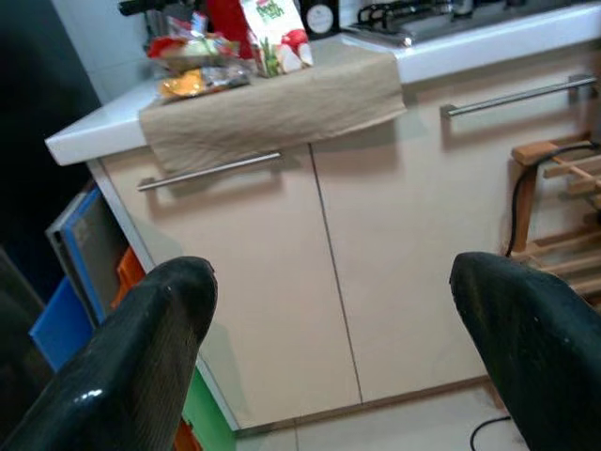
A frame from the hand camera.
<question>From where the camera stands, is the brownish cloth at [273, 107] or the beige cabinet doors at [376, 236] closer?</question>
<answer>the brownish cloth</answer>
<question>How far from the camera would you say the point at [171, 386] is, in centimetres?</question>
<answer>around 7.4 cm</answer>
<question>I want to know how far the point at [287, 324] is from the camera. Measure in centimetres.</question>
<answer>around 71.1 cm</answer>
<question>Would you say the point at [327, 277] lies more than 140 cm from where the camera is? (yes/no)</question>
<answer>no</answer>
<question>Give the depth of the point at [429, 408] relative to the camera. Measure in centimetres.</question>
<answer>around 88.2 cm</answer>
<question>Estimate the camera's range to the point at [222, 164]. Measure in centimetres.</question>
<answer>around 51.7 cm</answer>
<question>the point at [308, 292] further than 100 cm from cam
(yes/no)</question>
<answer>no</answer>
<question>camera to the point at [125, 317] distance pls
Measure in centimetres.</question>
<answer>around 6.9 cm</answer>
